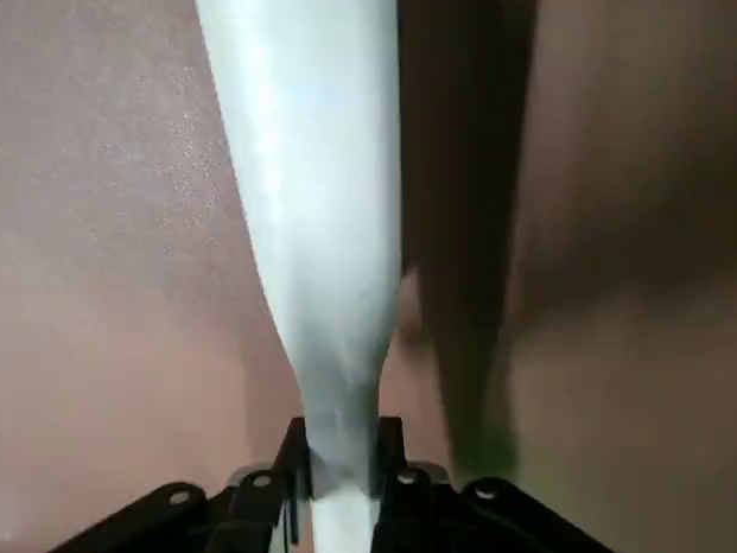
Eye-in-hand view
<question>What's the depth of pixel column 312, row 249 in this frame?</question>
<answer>9.7 cm</answer>
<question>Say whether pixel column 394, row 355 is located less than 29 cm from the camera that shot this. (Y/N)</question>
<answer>Y</answer>
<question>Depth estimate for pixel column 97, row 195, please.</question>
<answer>17.4 cm</answer>
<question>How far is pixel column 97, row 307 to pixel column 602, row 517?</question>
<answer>25.6 cm</answer>
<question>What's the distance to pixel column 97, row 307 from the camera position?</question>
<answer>20.2 cm</answer>
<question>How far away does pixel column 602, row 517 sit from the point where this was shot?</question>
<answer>22.1 cm</answer>
